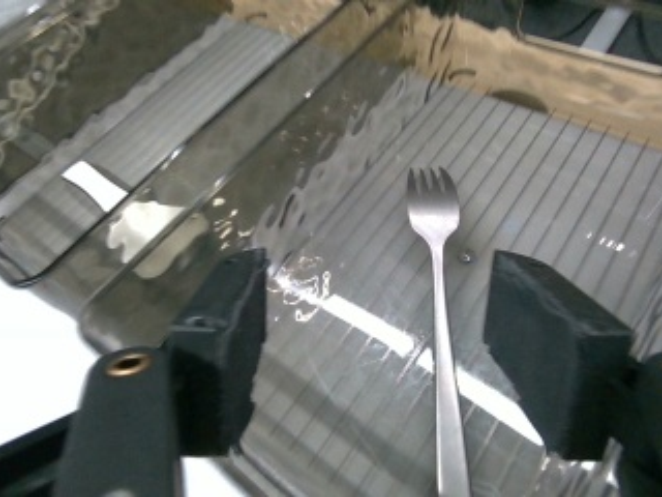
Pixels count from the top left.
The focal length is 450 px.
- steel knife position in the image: Not in view
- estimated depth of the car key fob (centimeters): No car key fob in this image
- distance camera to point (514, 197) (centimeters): 23
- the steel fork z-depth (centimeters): 20
